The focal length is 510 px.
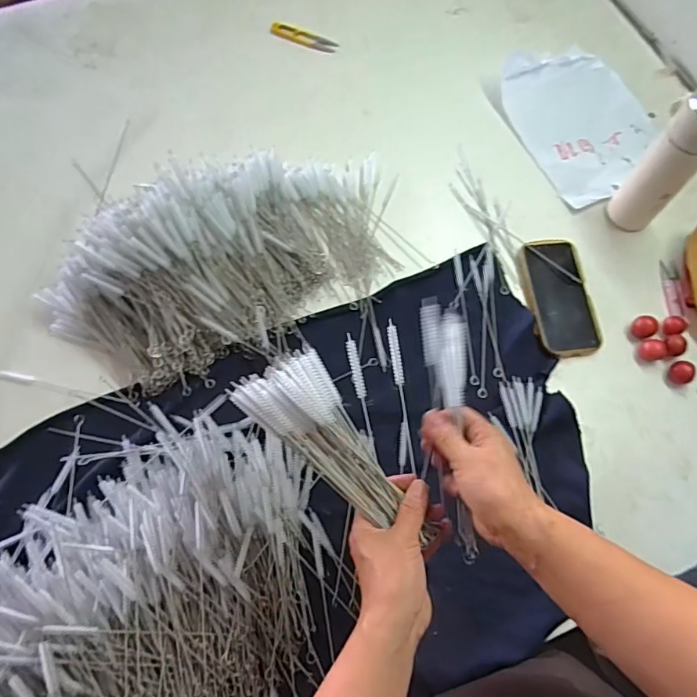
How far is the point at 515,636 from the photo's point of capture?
1.761ft

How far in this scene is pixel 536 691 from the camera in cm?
41.4

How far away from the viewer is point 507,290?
0.695m

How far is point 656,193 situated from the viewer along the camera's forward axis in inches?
25.88

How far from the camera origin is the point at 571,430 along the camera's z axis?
621 millimetres

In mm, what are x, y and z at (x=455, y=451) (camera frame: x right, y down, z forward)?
(86, 83, 406)

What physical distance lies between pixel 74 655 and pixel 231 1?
0.971m

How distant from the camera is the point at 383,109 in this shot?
0.805 m

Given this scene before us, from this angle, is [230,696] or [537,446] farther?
[537,446]

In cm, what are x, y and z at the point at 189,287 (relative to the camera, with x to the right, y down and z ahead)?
(-19.3, -7.5, 61.7)

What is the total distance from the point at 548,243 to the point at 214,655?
64.9 centimetres

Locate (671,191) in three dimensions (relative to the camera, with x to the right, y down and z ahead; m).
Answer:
(0.411, -0.200, 0.643)

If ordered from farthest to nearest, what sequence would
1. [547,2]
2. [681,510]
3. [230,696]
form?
1. [547,2]
2. [681,510]
3. [230,696]

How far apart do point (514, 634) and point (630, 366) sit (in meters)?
0.360

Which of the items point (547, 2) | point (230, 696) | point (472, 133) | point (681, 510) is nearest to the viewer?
point (230, 696)

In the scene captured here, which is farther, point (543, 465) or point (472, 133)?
point (472, 133)

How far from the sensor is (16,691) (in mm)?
475

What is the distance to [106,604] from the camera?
0.521 metres

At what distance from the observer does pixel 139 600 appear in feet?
1.699

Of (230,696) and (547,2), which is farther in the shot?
(547,2)

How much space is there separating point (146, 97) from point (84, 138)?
0.112 meters

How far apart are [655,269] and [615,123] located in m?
0.252

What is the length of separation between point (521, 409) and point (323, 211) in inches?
15.00
